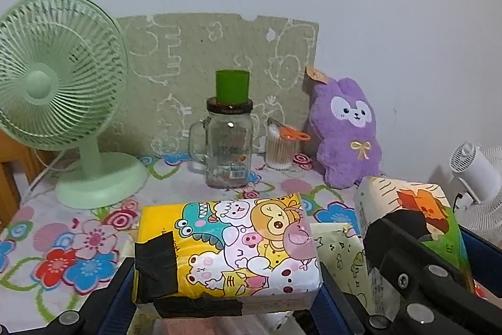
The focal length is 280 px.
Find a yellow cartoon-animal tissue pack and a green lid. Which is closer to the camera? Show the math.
Yellow cartoon-animal tissue pack: pixel (228, 256), depth ≈ 10.5 cm
Green lid: pixel (233, 83), depth ≈ 39.0 cm
Compare the depths: 10.5 < 39.0
Closer to the camera: yellow cartoon-animal tissue pack
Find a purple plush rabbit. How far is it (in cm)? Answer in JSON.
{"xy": [342, 116], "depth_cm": 46.3}
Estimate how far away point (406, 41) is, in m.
0.47
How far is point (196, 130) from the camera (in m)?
0.55
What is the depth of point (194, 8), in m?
0.43
